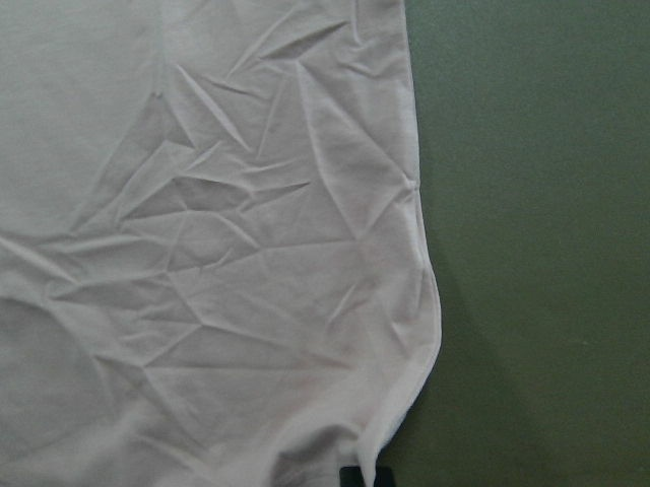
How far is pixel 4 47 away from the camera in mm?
222

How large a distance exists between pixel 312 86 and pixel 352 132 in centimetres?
2.8

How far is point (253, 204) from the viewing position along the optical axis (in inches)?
8.17

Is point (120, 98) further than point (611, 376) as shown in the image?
Yes

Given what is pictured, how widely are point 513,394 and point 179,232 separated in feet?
0.517

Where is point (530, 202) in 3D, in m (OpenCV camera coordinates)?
(0.086, -0.017, 0.198)

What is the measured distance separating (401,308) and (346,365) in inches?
1.31

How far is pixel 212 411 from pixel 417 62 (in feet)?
0.580

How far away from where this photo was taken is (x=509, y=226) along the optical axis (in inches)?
7.80

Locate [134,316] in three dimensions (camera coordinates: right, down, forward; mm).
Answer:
(-85, 33, 208)

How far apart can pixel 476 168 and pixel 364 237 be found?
57 mm

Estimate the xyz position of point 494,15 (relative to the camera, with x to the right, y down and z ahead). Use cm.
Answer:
(7.4, -10.0, 20.7)

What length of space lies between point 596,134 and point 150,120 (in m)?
0.196

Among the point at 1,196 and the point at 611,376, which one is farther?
the point at 1,196

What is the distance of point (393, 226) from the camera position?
7.92 inches

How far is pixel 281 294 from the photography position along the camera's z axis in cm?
20.3

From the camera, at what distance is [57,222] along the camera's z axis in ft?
0.701

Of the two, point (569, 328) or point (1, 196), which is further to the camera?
point (1, 196)

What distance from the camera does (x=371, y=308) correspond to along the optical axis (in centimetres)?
19.9

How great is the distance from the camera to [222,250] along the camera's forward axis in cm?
20.7

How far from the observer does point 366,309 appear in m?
0.199
